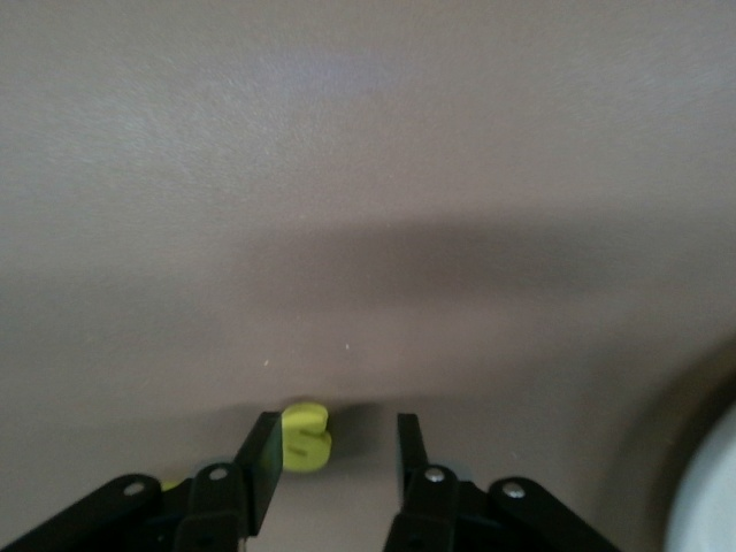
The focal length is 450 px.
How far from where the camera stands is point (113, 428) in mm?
174

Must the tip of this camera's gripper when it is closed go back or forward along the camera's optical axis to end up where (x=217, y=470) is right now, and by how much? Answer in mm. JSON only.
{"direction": "back", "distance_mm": 47}

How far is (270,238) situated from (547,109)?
0.356ft

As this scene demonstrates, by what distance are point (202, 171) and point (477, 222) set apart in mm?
100

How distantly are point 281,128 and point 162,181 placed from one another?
0.046 metres

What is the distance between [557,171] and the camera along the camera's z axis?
159 millimetres

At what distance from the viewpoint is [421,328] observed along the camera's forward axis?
6.63 inches

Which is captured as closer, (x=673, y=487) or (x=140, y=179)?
(x=140, y=179)

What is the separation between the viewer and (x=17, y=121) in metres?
0.153

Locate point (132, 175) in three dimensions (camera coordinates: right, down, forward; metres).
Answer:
(-0.085, -0.036, 0.157)

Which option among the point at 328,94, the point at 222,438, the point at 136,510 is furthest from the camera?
the point at 222,438

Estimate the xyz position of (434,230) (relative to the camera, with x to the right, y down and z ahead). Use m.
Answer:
(0.023, -0.017, 0.162)

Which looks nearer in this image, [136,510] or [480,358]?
[136,510]

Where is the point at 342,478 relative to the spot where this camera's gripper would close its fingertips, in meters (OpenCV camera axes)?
(-0.001, 0.022, 0.015)

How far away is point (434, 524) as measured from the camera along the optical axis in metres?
0.091

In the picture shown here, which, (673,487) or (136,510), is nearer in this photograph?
(136,510)

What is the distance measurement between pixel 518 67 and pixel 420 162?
0.046 meters

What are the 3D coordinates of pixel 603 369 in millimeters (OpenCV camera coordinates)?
(91, 36, 172)

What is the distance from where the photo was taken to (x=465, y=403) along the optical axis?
17.4cm

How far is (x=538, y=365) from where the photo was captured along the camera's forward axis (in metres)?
0.172

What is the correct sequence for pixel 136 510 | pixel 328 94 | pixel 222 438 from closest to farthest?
pixel 136 510
pixel 328 94
pixel 222 438

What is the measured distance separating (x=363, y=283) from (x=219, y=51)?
94 mm

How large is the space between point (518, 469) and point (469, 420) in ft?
0.099

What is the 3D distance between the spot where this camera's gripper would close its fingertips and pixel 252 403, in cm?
3.8

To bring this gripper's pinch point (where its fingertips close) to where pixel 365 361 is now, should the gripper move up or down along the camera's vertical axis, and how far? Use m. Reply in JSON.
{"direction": "up", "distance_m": 0.028}

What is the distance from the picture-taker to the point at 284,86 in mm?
153

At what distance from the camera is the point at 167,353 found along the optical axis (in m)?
0.169
